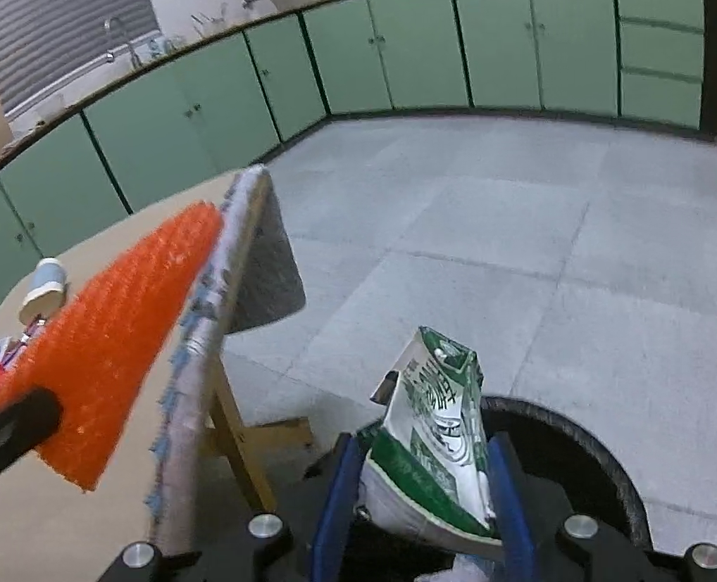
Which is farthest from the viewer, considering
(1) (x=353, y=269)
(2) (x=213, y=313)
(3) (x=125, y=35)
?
(3) (x=125, y=35)

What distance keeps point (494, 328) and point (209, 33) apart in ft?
7.95

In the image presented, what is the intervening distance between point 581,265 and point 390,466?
102.0cm

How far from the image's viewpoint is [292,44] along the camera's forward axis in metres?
2.14

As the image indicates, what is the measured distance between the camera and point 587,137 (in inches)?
60.14

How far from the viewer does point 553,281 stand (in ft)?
3.10

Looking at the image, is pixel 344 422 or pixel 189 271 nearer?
pixel 189 271

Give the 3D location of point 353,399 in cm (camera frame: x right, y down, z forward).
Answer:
(-1.3, 21.8, 85.4)

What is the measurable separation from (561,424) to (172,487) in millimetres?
345

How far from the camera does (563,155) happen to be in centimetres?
144.8

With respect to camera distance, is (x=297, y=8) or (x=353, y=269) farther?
(x=297, y=8)

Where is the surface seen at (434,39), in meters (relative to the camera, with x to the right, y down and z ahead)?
(0.317, -1.230, 1.816)

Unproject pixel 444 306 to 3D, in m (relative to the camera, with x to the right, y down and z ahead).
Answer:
(0.199, 0.035, 0.986)

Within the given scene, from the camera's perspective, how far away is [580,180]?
127.2 centimetres

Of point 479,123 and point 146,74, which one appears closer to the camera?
point 146,74

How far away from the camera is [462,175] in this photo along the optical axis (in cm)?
148.5

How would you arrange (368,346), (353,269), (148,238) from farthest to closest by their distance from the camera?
(353,269), (368,346), (148,238)

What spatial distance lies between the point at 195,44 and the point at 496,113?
148.3 cm

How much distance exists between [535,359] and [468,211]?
2.041 ft

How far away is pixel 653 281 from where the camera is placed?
2.786ft

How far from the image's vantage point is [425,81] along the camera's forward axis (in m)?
2.00

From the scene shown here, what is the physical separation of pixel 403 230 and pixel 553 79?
42.95 inches

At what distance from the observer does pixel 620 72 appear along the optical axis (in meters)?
1.41
